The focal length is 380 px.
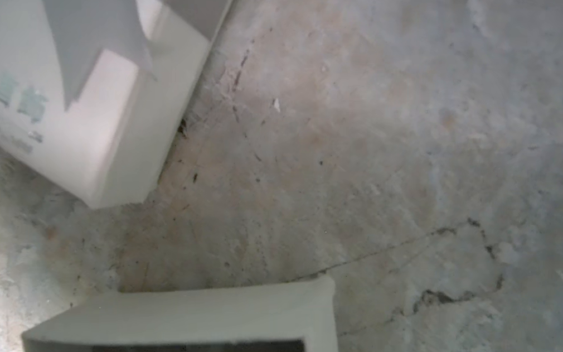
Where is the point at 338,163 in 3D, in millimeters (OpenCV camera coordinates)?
(15, -3, 111)

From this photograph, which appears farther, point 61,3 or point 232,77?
point 232,77

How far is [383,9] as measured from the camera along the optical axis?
0.109 m

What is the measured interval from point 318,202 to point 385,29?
47mm

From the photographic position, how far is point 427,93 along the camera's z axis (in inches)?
4.31

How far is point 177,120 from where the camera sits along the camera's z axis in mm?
106

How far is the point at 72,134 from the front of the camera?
0.076 metres

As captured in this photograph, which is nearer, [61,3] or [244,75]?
[61,3]

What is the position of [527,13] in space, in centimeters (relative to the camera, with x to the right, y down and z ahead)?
(5.9, -3.7, 10.8)

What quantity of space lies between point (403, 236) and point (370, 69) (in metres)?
0.044

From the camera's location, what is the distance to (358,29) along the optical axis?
0.360 feet

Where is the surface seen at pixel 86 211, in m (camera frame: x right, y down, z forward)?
(-0.065, 0.011, 0.115)

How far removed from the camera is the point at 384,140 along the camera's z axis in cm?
11.0

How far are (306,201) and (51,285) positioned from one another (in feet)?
0.298

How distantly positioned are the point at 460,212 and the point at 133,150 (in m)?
0.087

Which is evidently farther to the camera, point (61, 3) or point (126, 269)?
point (126, 269)

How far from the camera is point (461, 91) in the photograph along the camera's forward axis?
0.109 metres

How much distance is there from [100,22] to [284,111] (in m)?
0.054

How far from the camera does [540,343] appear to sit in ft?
0.361

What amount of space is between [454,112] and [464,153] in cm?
1.0

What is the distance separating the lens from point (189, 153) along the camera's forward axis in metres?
0.113
